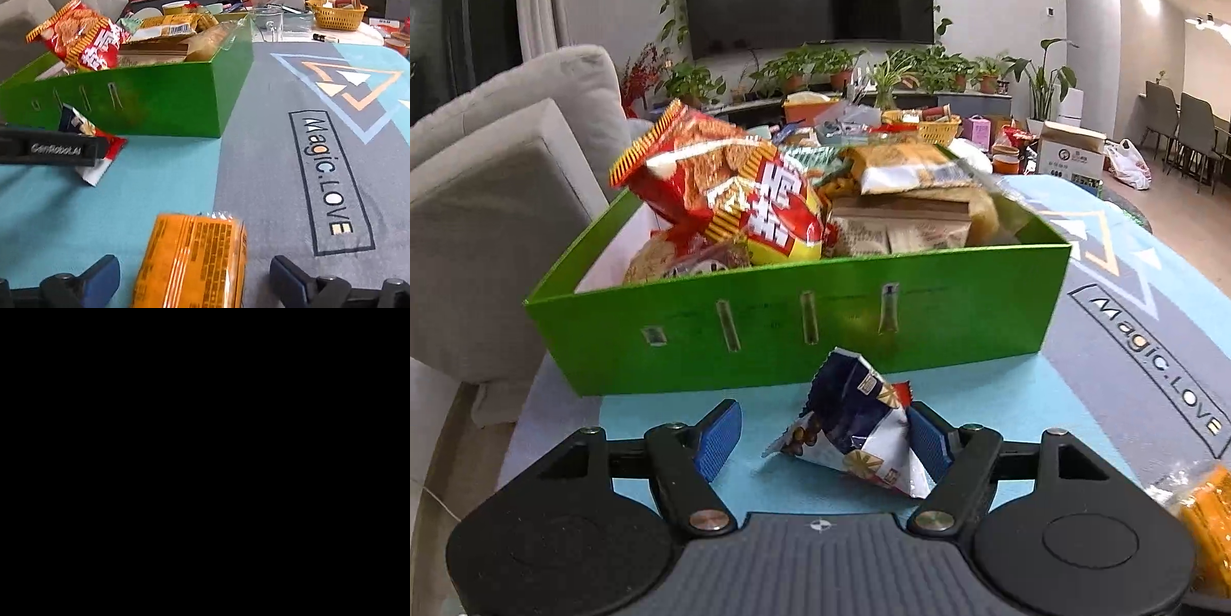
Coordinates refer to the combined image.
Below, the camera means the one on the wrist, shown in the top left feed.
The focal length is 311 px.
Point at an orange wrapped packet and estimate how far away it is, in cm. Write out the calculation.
Position in the image: (191, 281)
Edges: (137, 276), (243, 287)
Apparent size = sqrt((243 - 137)^2 + (287 - 276)^2) = 107 px
True size ≈ 4.1 cm
Depth = focal length * true size / apparent size = 311 * 4.1 / 107 = 11.9 cm
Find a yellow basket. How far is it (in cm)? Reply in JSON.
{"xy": [337, 13], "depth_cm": 73.9}
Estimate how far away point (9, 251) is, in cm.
19.2
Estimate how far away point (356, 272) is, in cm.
14.3
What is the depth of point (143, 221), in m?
0.196
